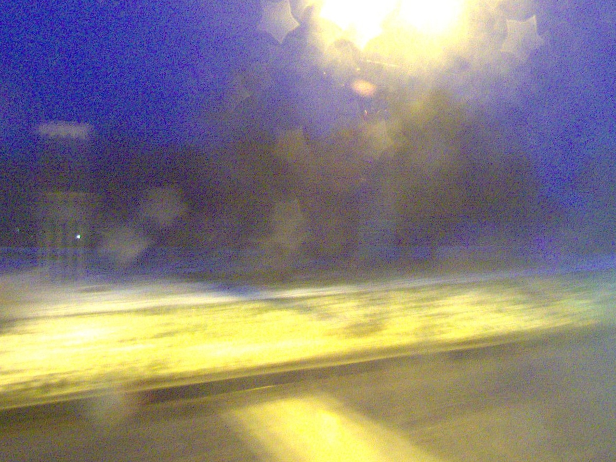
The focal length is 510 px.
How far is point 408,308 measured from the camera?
378 inches

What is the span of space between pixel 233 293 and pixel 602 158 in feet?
122

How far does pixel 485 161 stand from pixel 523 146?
232 cm

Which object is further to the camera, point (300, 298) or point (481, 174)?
point (481, 174)

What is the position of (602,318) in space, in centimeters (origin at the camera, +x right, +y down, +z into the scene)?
(487, 140, 806)

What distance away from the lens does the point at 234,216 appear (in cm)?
1705

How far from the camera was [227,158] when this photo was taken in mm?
17969

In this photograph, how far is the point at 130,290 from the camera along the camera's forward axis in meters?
12.4

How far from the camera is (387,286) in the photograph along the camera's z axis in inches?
545

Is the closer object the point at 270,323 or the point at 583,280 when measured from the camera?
the point at 270,323

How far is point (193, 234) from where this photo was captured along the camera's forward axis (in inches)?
2804

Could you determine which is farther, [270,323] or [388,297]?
[388,297]

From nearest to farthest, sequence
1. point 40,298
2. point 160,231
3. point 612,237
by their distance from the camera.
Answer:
point 40,298
point 612,237
point 160,231

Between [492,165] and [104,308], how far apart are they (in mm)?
24252

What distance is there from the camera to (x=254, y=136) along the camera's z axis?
17.8 m

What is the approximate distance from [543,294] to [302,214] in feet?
87.2

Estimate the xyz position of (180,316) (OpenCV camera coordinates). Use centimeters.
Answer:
(-203, 132, 847)

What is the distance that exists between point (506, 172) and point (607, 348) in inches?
959

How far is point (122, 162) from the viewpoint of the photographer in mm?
23032

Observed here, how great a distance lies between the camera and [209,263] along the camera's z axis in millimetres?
23127

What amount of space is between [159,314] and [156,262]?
15.0 metres

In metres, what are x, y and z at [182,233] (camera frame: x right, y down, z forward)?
(-16.65, 0.31, 70.46)

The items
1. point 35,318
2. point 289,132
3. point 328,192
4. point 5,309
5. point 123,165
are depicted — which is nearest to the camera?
point 5,309
